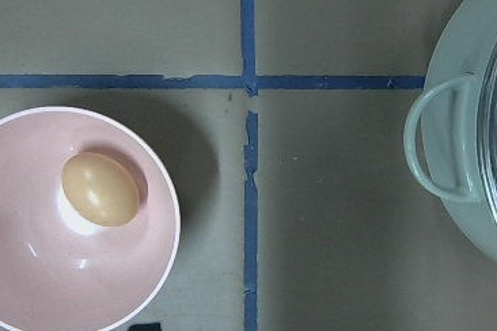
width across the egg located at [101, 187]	4.1 cm
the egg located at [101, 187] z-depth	42.4 cm
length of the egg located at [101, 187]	5.8 cm
